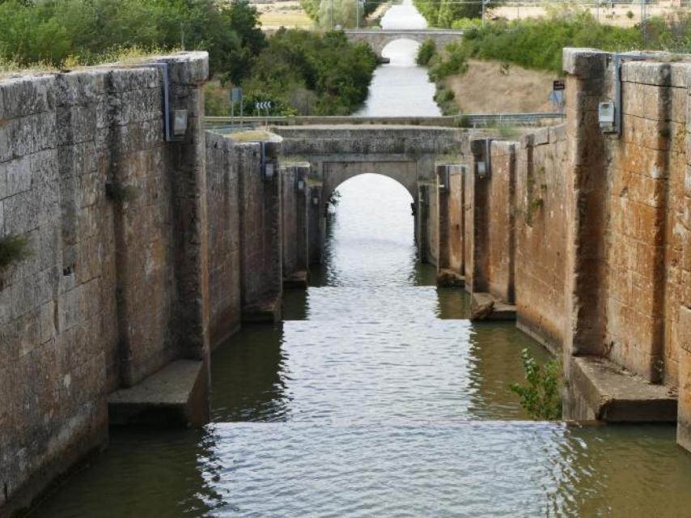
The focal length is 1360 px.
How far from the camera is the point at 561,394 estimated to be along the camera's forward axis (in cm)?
1432

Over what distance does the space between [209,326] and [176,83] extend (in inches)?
215

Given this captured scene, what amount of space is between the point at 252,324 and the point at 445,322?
3100 millimetres

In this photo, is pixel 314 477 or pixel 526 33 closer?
pixel 314 477

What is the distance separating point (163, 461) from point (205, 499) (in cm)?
106

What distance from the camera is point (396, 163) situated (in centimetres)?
3719

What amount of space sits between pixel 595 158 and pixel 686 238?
3.30 meters

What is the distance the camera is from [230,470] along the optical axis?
438 inches

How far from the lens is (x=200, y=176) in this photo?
14.2 metres

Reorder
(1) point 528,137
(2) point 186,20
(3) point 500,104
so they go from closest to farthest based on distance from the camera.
(1) point 528,137 < (2) point 186,20 < (3) point 500,104

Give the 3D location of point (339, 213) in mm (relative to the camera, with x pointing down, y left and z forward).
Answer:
(-1680, 223, 49906)

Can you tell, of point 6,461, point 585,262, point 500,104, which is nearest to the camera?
point 6,461

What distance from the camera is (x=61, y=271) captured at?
10539 mm

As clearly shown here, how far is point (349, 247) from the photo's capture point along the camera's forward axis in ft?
131

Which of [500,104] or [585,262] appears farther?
[500,104]

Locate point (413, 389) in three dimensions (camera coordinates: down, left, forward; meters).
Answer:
(1.60, -0.82, 16.58)

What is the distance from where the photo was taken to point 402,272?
3391 cm

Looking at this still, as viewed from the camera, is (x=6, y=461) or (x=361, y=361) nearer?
(x=6, y=461)

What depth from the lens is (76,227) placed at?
36.0 feet

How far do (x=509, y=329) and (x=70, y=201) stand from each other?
11.7 meters

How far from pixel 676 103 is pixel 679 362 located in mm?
2519

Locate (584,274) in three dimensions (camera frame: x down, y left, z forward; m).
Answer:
(0.16, -2.47, 14.04)

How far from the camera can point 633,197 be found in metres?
13.1
